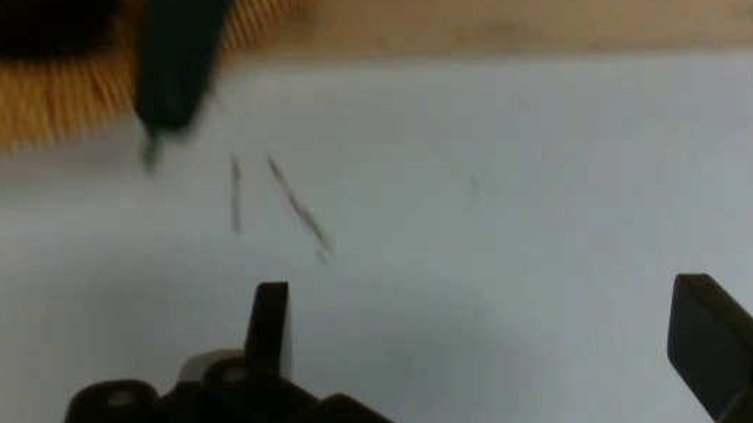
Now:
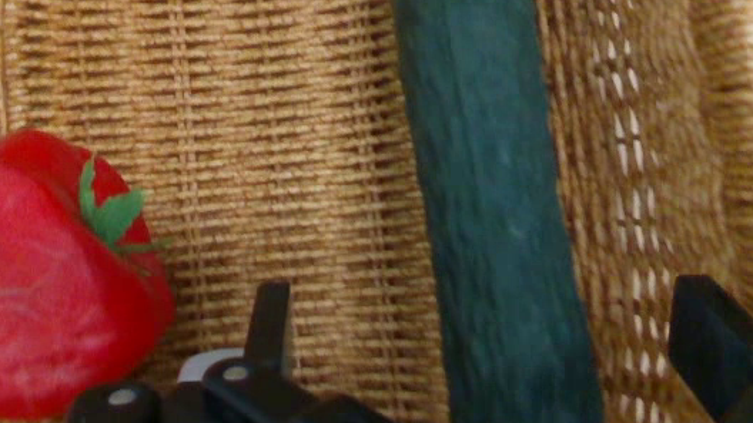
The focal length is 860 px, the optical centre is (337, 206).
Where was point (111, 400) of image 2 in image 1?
on the gripper
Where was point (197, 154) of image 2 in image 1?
out of view
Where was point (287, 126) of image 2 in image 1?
out of view
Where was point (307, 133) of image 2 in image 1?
out of view
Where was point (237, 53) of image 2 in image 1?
out of view
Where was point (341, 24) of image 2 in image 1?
out of view
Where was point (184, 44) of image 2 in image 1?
out of view
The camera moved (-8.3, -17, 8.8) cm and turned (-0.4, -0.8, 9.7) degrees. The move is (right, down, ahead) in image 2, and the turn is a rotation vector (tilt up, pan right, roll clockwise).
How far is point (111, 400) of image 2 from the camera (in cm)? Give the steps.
Match in image 1: it moves with the camera, so can't triangulate
Depth by eye ≈ 13.0 cm
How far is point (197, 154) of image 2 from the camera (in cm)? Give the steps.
Match in image 1: out of view, so can't triangulate
Depth by eye ≈ 27.4 cm
